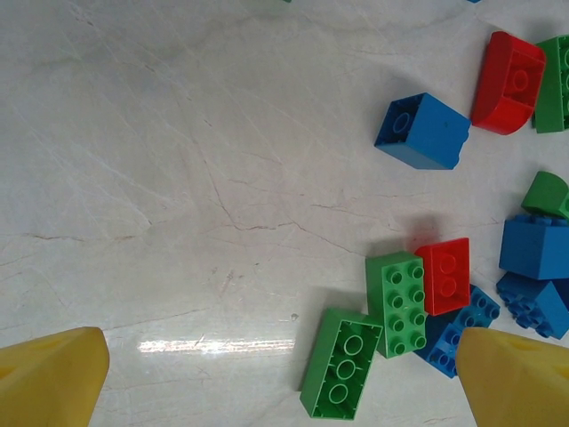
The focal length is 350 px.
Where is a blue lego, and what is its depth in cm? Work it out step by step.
Pixel: (423, 132)
Opposite edges: (386, 113), (459, 150)
Size in pixels = sqrt((459 - 386)**2 + (150 - 113)**2) = 82 px
True size ~ 5.0 cm
Depth = focal length * true size / size in pixels = 350 * 5.0 / 82 = 21.3 cm
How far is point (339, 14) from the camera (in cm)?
20.5
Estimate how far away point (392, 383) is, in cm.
25.5
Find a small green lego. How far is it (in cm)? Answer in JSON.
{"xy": [548, 193], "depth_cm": 25.8}
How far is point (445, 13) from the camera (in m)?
0.228
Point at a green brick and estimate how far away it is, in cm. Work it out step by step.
Pixel: (348, 334)
Opposite edges: (311, 357), (366, 374)
Size in pixels = sqrt((366 - 311)**2 + (374 - 357)**2) = 58 px
True size ~ 3.6 cm
Depth = focal length * true size / size in pixels = 350 * 3.6 / 58 = 21.7 cm
